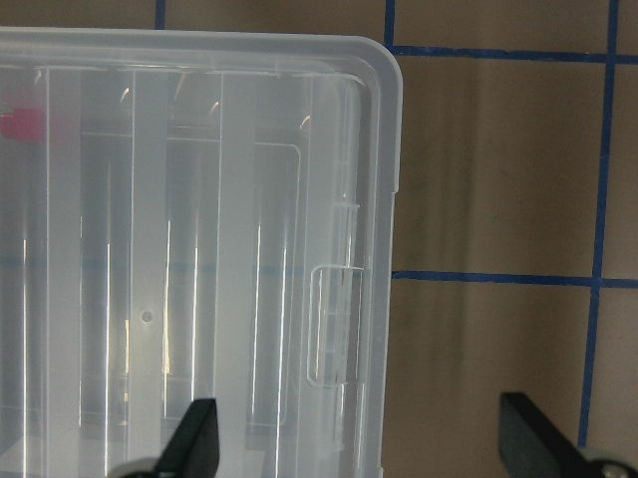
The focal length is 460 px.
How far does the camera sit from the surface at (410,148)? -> 49.7 cm.
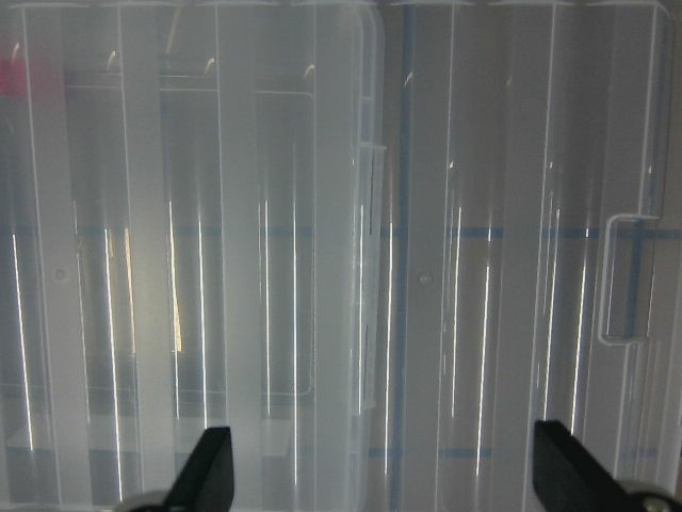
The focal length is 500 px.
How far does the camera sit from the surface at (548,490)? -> 13.6 cm.
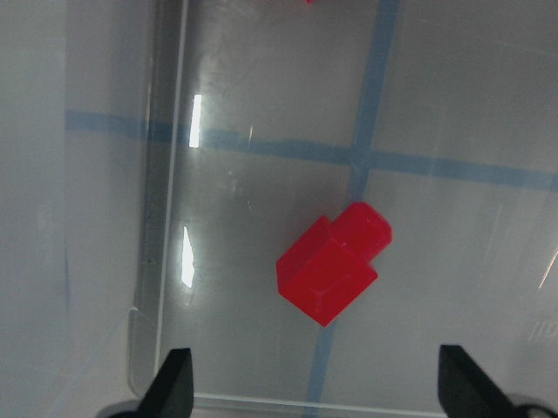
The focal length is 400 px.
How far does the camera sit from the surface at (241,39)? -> 18.5 cm.
